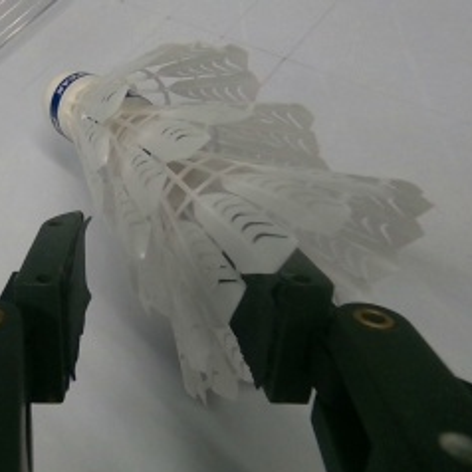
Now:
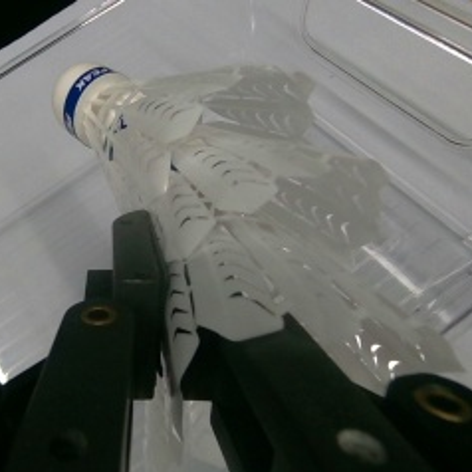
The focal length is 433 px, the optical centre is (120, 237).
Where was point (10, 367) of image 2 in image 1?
out of view
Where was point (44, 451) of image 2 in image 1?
on the gripper
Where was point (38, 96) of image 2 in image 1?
out of view
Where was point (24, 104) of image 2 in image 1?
out of view
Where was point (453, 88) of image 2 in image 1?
out of view
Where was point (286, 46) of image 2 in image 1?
out of view
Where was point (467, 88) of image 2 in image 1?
out of view
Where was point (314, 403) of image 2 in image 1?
on the gripper
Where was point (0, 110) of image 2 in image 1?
out of view
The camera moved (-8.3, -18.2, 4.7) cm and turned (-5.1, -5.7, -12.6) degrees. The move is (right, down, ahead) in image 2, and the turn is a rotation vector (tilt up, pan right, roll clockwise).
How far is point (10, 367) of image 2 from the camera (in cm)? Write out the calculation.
In image 1: out of view, so can't triangulate
Depth by eye ≈ 19.1 cm
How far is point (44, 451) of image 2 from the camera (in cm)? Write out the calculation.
In image 1: it moves with the camera, so can't triangulate
Depth by eye ≈ 4.8 cm
